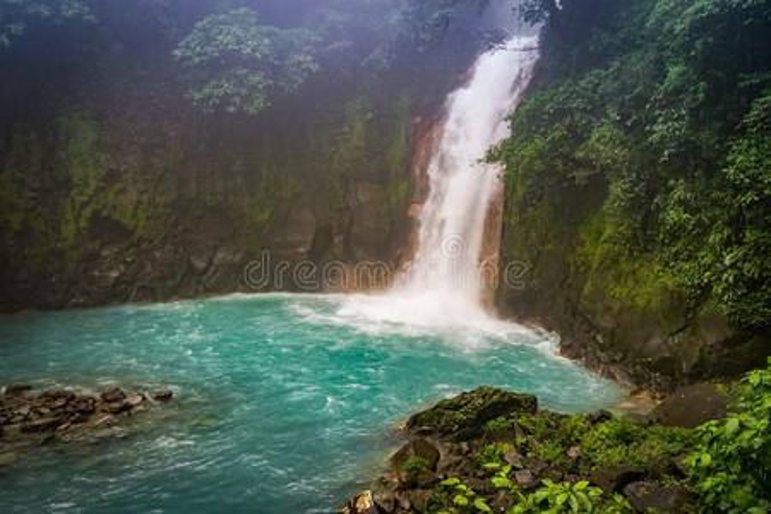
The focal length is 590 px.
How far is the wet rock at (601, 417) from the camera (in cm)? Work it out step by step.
Endpoints: (587, 420), (612, 413)
Actual size ≈ 37.6 cm
Apparent size = √((612 - 587)² + (420 - 413)²) = 26 px
Depth = focal length · actual size / apparent size = 590 · 37.6 / 26 = 853.2 cm
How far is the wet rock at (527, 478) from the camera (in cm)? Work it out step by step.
Endpoints: (514, 479), (537, 479)
Actual size ≈ 26.6 cm
Apparent size = 537 - 514 = 23 px
Depth = focal length · actual size / apparent size = 590 · 26.6 / 23 = 682.3 cm
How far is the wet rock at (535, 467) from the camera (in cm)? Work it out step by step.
Endpoints: (524, 459), (544, 472)
Actual size ≈ 28.6 cm
Apparent size = √((544 - 524)² + (472 - 459)²) = 24 px
Depth = focal length · actual size / apparent size = 590 · 28.6 / 24 = 703.1 cm
